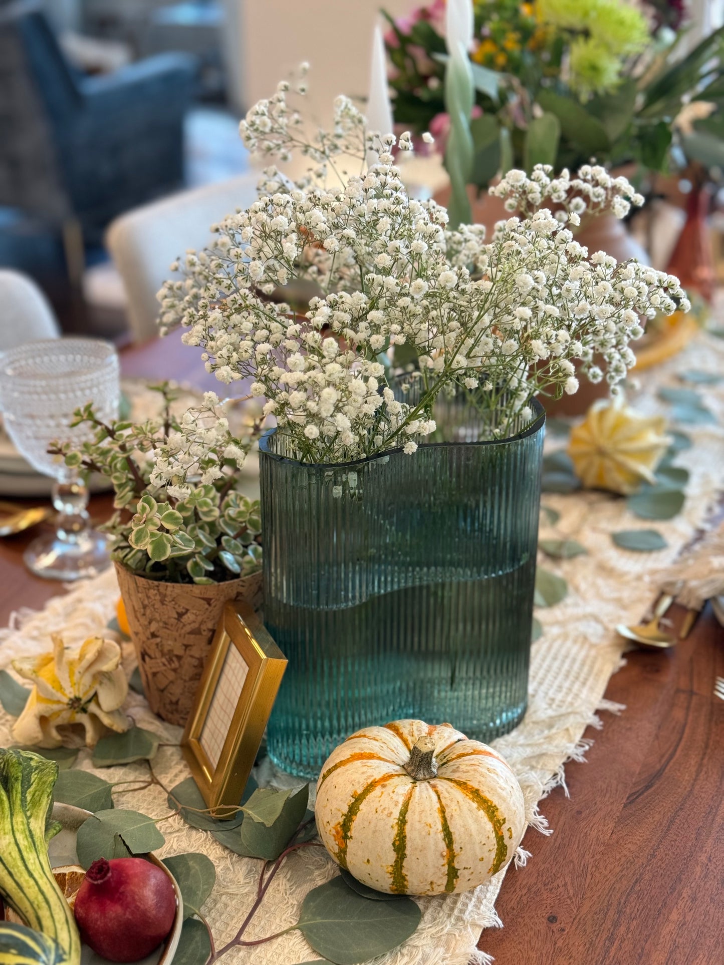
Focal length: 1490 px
The flower bouquet seen at [402, 416] and the white pumpkin with green stripes seen at [419, 809] are 19.1 cm apart.
The cork planter pot seen at [176, 633] and the small framed photo seen at [232, 706] are 6.3 cm apart.
Point [149, 646] and point [592, 752] are 24.6 cm apart.
Point [444, 518] and point [188, 775] are 19.3 cm apart.
The distance from the camera to the cork planter pot comes out to 78.8 cm.
Looking through the camera, the flower bouquet seen at [402, 416] is about 73.9 cm away.
